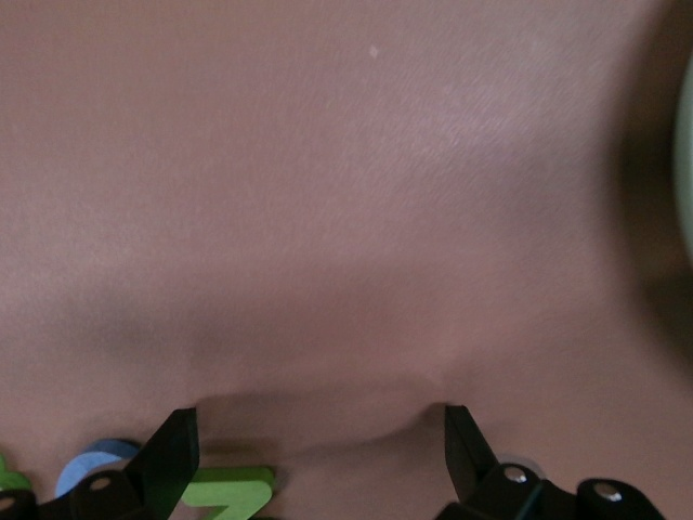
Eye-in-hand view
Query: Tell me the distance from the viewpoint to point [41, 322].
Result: The camera is 14.5 cm from point [41, 322].
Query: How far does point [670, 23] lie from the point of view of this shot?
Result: Depth: 13.6 cm.
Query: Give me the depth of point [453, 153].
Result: It's 14.1 cm away.
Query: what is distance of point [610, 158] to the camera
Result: Maybe 14.0 cm.
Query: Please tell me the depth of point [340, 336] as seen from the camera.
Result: Roughly 14.7 cm from the viewpoint.
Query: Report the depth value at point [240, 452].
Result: About 15.0 cm from the camera.
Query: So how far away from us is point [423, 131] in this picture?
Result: Approximately 14.0 cm.
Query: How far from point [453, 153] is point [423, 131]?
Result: 1.2 cm
